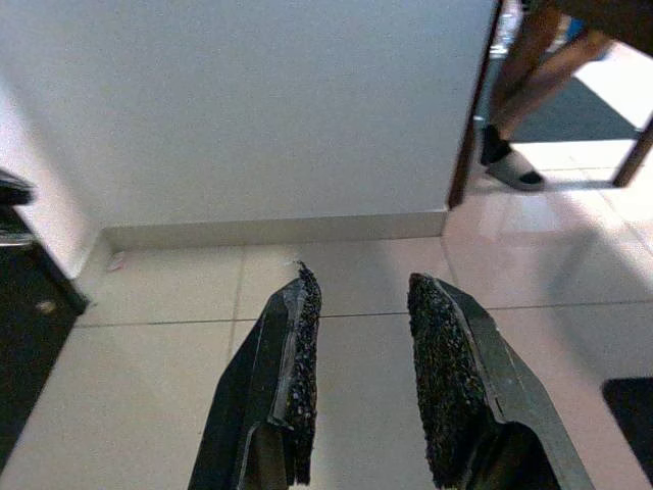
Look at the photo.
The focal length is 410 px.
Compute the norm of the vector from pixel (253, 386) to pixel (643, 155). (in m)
~1.482 meters
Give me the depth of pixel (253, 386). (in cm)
~7.0 centimeters
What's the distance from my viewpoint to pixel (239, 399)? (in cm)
~6.9 centimeters
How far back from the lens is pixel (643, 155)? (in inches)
~46.7 inches
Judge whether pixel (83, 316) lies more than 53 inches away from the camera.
No
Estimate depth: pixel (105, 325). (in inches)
~39.7 inches
